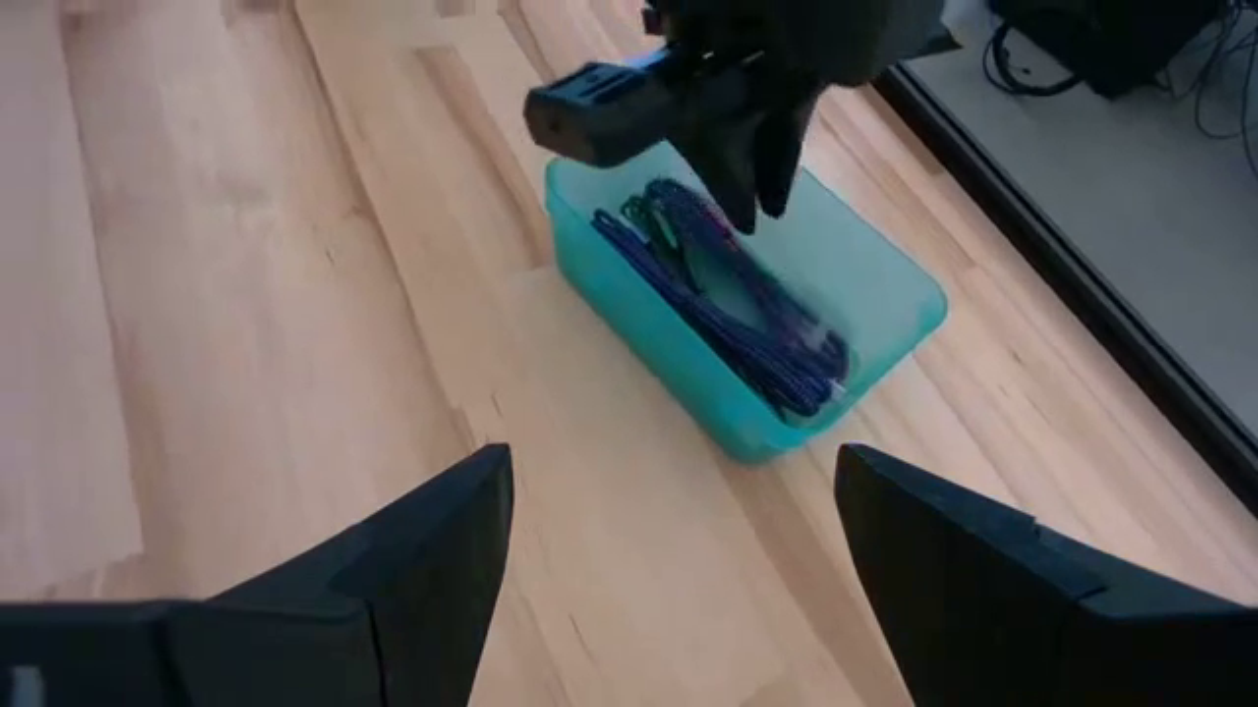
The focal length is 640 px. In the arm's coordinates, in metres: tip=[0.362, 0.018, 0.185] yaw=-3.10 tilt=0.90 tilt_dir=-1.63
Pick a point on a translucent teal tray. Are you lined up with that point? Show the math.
Translucent teal tray: pixel (832, 258)
Spot straight below the gripper: (592, 627)
Offset right in the picture ≈ 0.129 m
Offset up in the picture ≈ 0.193 m
Picture right, in the arm's axes = (cos(yaw), sin(yaw)) = (cos(-3.10), sin(-3.10)) = (-0.999, -0.042)
Picture up, in the arm's axes = (-sin(yaw), cos(yaw)) = (0.042, -0.999)
Move = offset right × picture right + offset up × picture up = 0.129 × (-0.999, -0.042) + 0.193 × (0.042, -0.999) = (-0.121, -0.198) m
Goal = tip + move = (0.362, 0.018) + (-0.121, -0.198) = (0.241, -0.180) m
Length of the move = √((-0.121)² + (-0.198)²) = 0.232 m
Lined up (within 0.02 m)? 0.232 ≥ 0.02, so no
